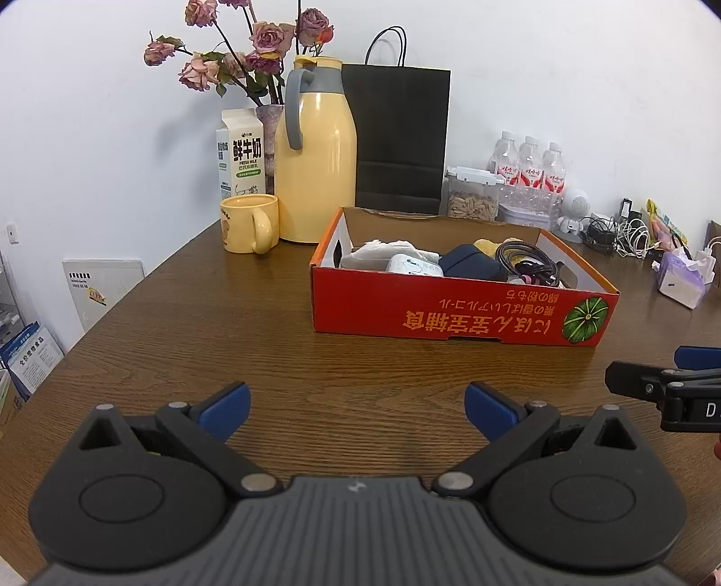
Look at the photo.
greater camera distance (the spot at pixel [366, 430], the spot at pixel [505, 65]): the spot at pixel [505, 65]
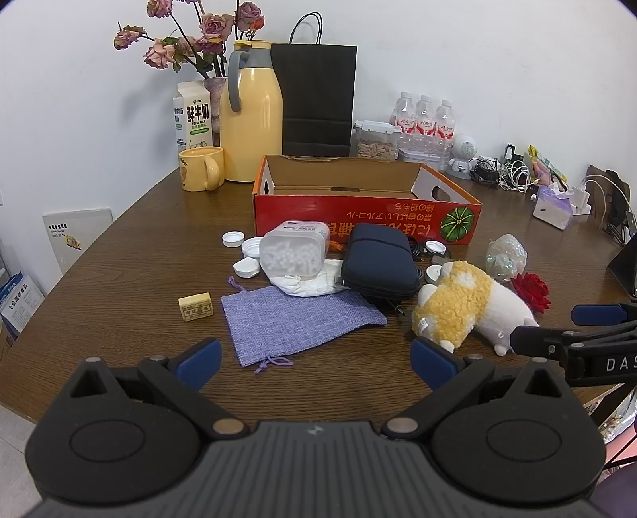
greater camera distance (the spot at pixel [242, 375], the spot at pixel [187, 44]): the spot at pixel [187, 44]
